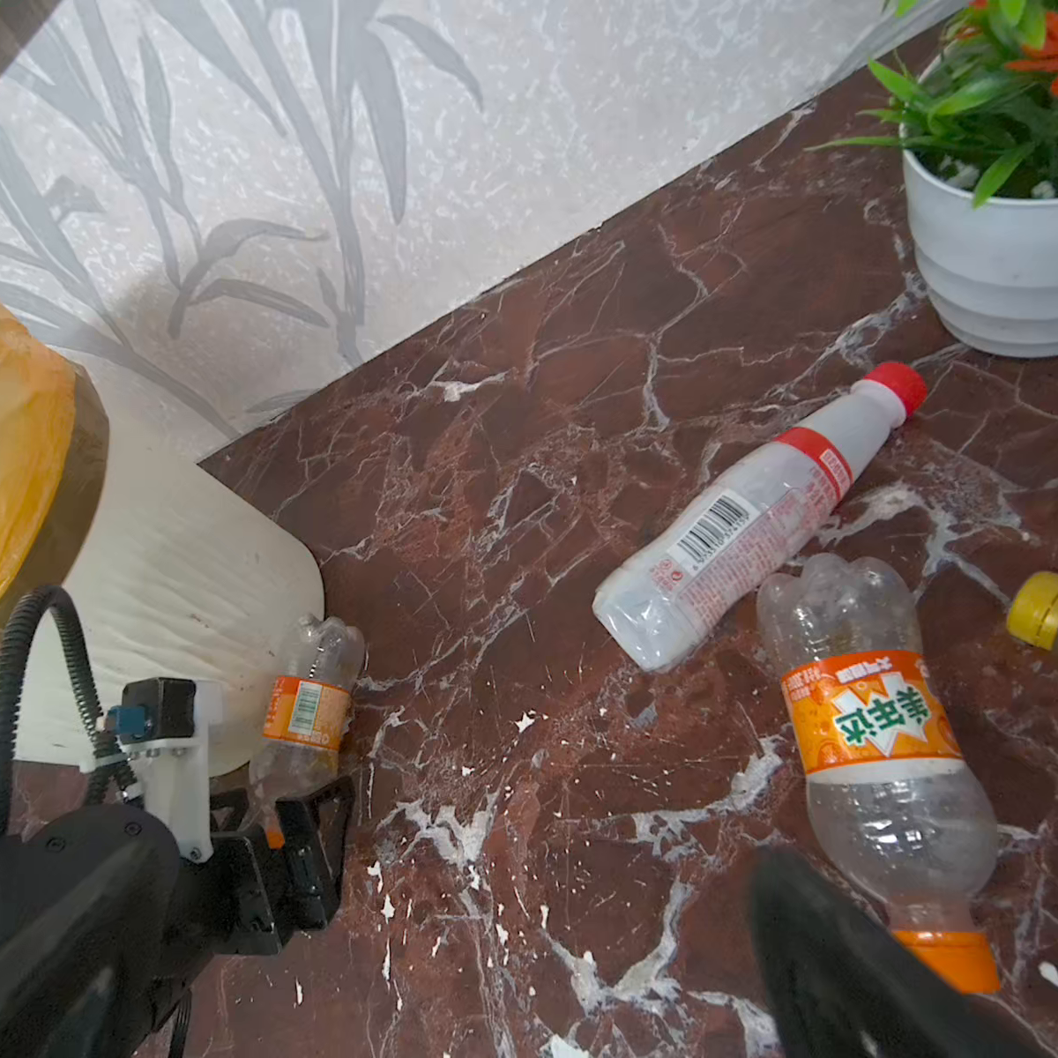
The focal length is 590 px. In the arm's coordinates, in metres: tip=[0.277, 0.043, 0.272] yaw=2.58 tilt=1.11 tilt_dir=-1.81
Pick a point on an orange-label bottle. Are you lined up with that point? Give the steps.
Orange-label bottle: pixel (865, 707)
Where the gripper would land, going straight down: (747, 911)
Offset right in the image ≈ 0.071 m
Offset up in the image ≈ 0.066 m
Image right, in the arm's axes = (cos(yaw), sin(yaw)) = (cos(2.58), sin(2.58)) = (-0.846, 0.533)
Image up, in the arm's axes = (-sin(yaw), cos(yaw)) = (-0.533, -0.846)
Move = offset right × image right + offset up × image up = 0.071 × (-0.846, 0.533) + 0.066 × (-0.533, -0.846) = (-0.095, -0.018) m
New position = tip + move = (0.277, 0.043) + (-0.095, -0.018) = (0.182, 0.025) m
Length of the move = √((-0.095)² + (-0.018)²) = 0.097 m
Lined up (within 0.02 m)? 0.097 ≥ 0.02, so no
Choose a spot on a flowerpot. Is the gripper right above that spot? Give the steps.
Flowerpot: pixel (1046, 273)
Where the gripper would land, going straight down: (747, 911)
Offset right in the image ≈ 0.186 m
Offset up in the image ≈ 0.220 m
Image right, in the arm's axes = (cos(yaw), sin(yaw)) = (cos(2.58), sin(2.58)) = (-0.846, 0.533)
Image up, in the arm's axes = (-sin(yaw), cos(yaw)) = (-0.533, -0.846)
Move = offset right × image right + offset up × image up = 0.186 × (-0.846, 0.533) + 0.220 × (-0.533, -0.846) = (-0.275, -0.087) m
New position = tip + move = (0.277, 0.043) + (-0.275, -0.087) = (0.002, -0.044) m
Length of the move = √((-0.275)² + (-0.087)²) = 0.288 m
Lined up (within 0.02 m)? 0.288 ≥ 0.02, so no
